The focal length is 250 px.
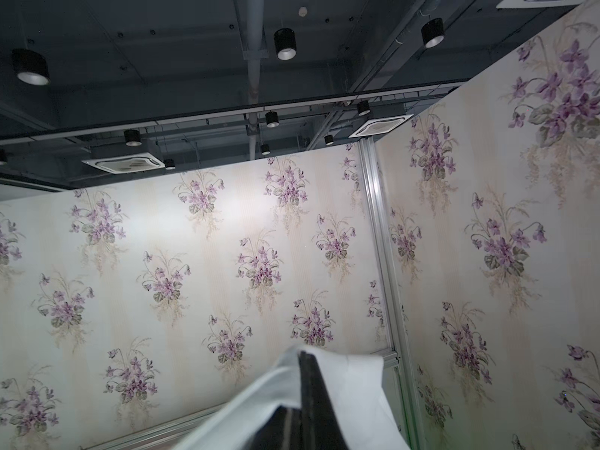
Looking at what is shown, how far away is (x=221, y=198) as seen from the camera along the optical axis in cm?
67.3

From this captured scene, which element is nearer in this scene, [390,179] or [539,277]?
[539,277]

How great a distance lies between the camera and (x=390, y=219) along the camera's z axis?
2.474 feet

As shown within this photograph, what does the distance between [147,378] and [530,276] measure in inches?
32.64

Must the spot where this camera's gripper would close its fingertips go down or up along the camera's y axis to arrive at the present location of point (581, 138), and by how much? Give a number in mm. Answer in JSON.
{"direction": "up", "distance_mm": 157}

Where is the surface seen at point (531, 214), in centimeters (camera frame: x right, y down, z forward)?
(36.3, -1.5, 40.8)

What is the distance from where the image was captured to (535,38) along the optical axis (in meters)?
0.382

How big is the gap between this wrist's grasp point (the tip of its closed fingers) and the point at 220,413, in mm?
42

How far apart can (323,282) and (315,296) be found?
0.044 m

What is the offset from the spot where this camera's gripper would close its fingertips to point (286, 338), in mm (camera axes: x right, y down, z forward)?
(-35, 241, 599)

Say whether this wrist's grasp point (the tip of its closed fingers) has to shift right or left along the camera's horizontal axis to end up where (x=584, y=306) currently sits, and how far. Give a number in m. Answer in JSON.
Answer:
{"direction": "right", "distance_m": 0.392}

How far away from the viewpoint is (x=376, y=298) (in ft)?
2.416

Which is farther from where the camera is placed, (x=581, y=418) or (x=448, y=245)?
(x=448, y=245)

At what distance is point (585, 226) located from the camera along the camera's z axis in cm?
35.0

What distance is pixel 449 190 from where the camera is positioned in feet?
1.794

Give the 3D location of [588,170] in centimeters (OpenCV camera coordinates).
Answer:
(37.9, -6.7, 34.4)

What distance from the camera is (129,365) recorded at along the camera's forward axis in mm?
611

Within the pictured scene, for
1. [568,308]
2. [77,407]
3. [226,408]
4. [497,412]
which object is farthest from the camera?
[77,407]

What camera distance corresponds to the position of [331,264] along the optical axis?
0.721 m

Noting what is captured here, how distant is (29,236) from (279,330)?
64.3cm

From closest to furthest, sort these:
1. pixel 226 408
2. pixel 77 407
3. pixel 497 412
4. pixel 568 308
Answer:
pixel 226 408 → pixel 568 308 → pixel 497 412 → pixel 77 407

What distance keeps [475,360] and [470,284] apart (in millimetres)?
145

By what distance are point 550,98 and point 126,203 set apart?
84.5cm

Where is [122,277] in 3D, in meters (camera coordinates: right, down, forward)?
(-0.446, 0.122, 0.616)

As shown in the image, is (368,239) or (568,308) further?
(368,239)

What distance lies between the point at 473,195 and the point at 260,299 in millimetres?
537

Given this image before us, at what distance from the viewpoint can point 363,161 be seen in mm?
712
